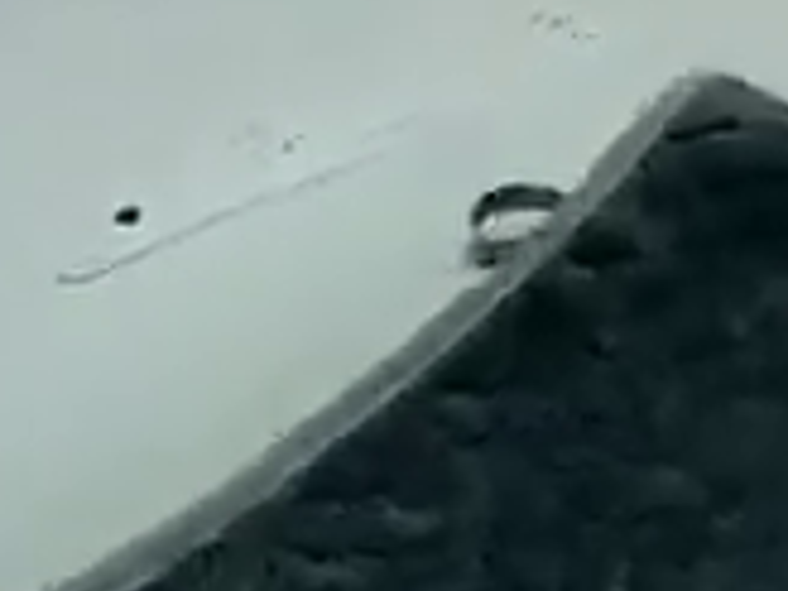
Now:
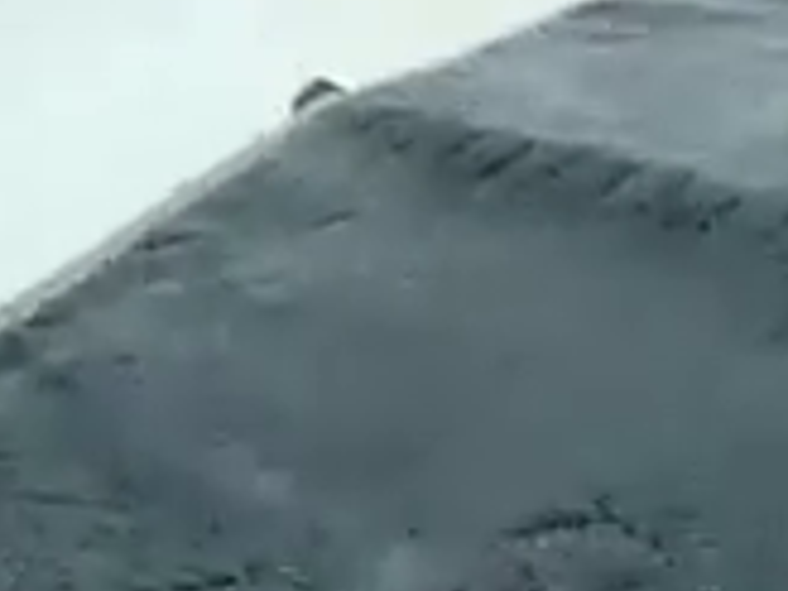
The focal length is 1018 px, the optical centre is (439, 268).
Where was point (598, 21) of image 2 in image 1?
out of view
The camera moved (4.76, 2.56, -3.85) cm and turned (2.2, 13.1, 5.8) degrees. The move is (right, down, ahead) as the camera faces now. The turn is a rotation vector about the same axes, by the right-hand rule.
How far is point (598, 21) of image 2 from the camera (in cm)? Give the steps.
Match in image 1: out of view, so can't triangulate
Depth ≈ 50.6 cm
